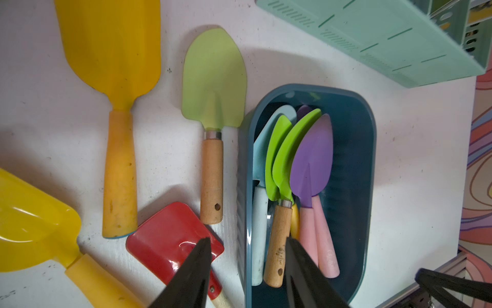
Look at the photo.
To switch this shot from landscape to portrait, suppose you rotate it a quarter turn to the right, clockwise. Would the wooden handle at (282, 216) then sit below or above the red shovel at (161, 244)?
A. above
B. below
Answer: B. below
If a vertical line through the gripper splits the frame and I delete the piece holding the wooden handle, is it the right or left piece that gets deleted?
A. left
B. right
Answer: B. right
